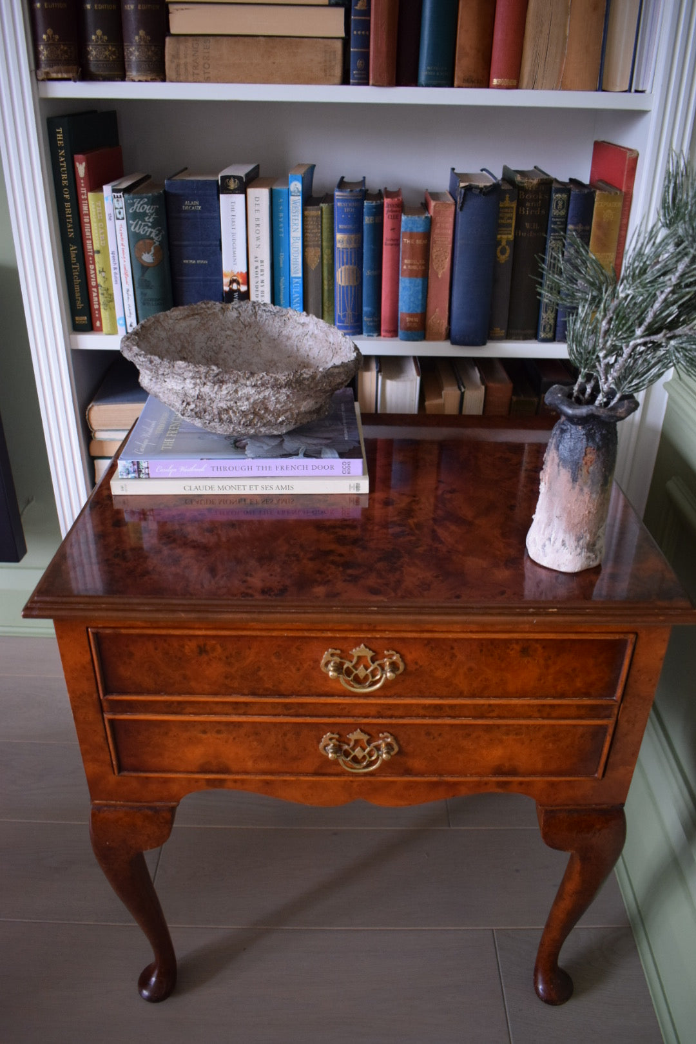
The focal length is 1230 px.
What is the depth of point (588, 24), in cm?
138.1
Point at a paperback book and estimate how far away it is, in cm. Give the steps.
Pixel: (241, 453)
Edges: (120, 453), (360, 444)
Apparent size = √((360 − 120)² + (453 − 444)²) = 240 px
Actual size ≈ 25.9 cm
Distance = focal length × actual size ÷ apparent size = 1230 × 25.9 ÷ 240 = 132.7 cm
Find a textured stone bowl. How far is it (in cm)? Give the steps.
Pixel: (242, 365)
Edges: (121, 351), (353, 374)
Apparent size = √((353 − 121)² + (374 − 351)²) = 233 px
Actual size ≈ 25.7 cm
Distance = focal length × actual size ÷ apparent size = 1230 × 25.7 ÷ 233 = 135.7 cm
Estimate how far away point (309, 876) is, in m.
1.571
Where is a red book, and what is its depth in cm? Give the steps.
Pixel: (87, 183)
Edges: (93, 329), (97, 149)
Apparent size = √((97 − 93)² + (329 − 149)²) = 180 px
Actual size ≈ 22.0 cm
Distance = focal length × actual size ÷ apparent size = 1230 × 22.0 ÷ 180 = 150.3 cm
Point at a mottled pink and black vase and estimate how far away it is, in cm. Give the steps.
Pixel: (575, 483)
Edges: (560, 570), (589, 405)
Apparent size = √((589 − 560)² + (570 − 405)²) = 168 px
Actual size ≈ 15.9 cm
Distance = focal length × actual size ÷ apparent size = 1230 × 15.9 ÷ 168 = 116.4 cm
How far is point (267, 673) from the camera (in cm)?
119.7
